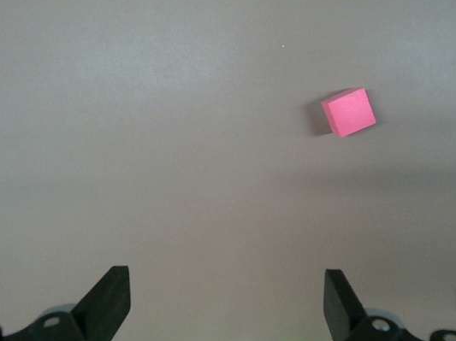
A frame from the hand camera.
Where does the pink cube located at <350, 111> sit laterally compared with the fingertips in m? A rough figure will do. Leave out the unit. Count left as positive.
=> -0.17
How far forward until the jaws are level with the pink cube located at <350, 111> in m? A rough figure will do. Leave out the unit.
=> 0.36
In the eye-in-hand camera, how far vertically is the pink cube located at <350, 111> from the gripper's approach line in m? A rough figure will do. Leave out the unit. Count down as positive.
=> -0.11
